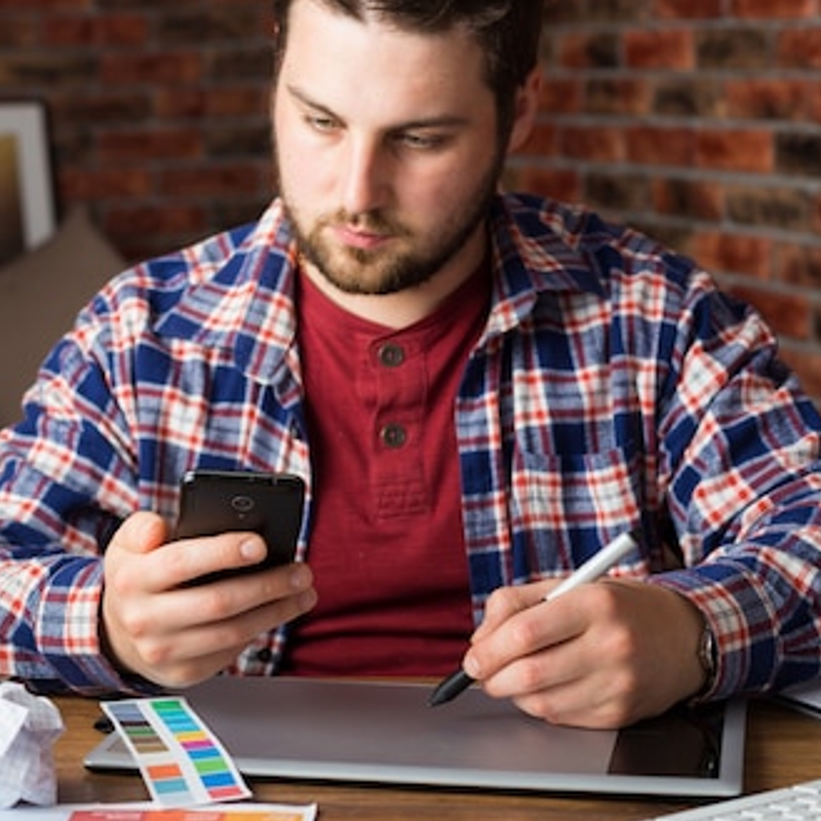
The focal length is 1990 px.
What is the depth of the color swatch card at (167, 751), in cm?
135.4
